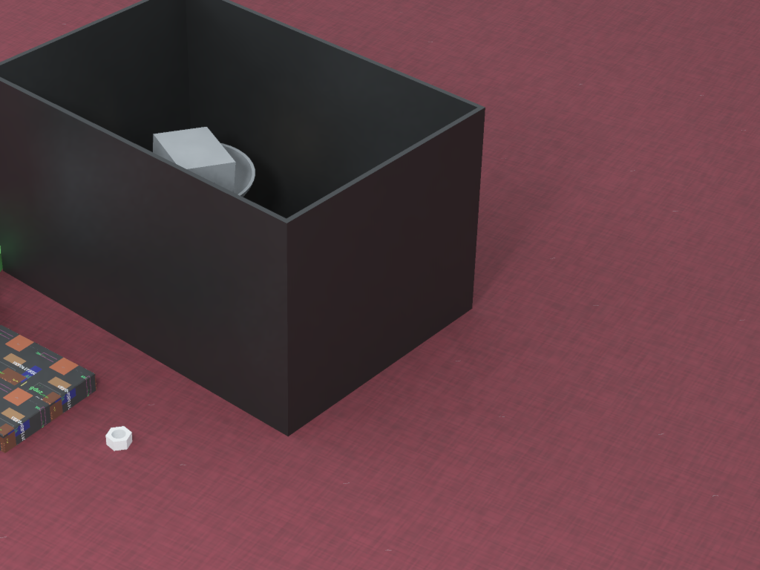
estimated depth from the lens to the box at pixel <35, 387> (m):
1.6
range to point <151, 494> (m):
1.5
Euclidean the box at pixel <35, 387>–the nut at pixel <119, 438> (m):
0.1
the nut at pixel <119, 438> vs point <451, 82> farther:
point <451, 82>
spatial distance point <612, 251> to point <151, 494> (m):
0.6
